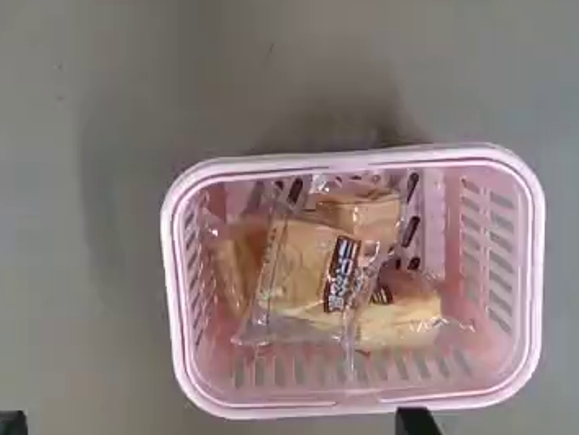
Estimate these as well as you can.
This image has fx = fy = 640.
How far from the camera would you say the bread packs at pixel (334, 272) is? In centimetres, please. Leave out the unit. 47.9
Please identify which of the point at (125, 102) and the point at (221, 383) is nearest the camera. point at (221, 383)
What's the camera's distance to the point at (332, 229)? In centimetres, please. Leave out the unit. 48.6
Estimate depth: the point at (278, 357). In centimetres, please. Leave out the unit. 52.2
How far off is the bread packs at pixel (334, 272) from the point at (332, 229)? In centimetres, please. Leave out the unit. 3.2
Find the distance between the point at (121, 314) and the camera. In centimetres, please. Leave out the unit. 62.9
